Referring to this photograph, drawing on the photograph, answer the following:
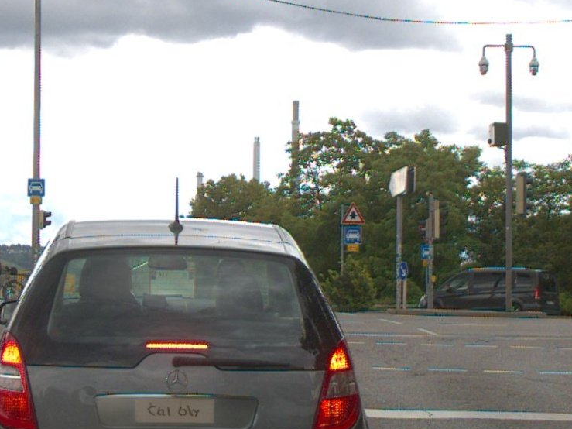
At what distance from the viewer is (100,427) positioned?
498 cm

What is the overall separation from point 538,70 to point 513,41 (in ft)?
2.88

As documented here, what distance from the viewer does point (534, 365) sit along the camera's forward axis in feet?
54.5

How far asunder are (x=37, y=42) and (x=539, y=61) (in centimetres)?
2195

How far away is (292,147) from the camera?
7723 centimetres

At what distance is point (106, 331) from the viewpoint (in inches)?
203

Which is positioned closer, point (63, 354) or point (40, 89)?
point (63, 354)

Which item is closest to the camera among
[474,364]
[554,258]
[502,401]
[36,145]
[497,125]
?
[502,401]

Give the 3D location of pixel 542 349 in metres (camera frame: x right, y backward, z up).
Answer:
(3.86, -19.24, -1.96)

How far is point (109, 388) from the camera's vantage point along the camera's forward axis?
5.00m

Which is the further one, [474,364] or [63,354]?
[474,364]

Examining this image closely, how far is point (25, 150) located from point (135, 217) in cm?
3813

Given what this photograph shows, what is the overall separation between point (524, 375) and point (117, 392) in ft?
35.4

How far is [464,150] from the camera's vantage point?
61.9 metres

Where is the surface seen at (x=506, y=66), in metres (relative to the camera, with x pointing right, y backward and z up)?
(5.19, -30.05, 3.33)

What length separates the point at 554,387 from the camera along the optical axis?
1399cm

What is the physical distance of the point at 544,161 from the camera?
60682 millimetres

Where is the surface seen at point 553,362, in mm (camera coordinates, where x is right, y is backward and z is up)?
(3590, -17121, -1899)

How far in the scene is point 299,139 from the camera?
7737 centimetres

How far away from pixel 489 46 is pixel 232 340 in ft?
84.1

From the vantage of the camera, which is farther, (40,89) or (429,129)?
(429,129)

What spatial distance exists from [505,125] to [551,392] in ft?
56.1

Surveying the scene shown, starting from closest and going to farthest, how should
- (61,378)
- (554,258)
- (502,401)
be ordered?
1. (61,378)
2. (502,401)
3. (554,258)
